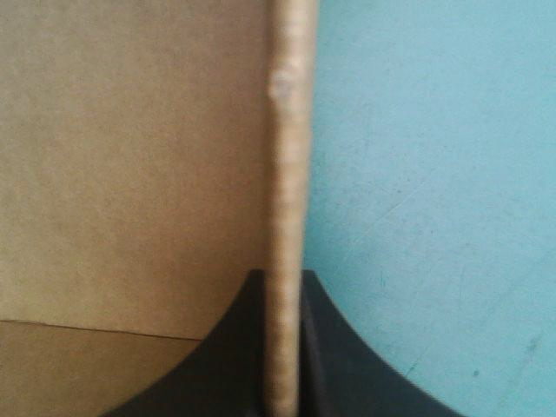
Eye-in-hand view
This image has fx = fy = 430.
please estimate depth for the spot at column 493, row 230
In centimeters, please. That's 27.0 cm.
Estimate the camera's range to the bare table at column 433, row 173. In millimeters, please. The depth is 275 mm.
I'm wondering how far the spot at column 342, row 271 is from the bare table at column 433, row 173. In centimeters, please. The distance is about 8.5 cm.
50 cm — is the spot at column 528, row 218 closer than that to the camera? yes
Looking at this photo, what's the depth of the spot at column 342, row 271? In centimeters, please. The spot at column 342, row 271 sits about 27.3 cm away.
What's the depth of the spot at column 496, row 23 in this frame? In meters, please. 0.281 m.
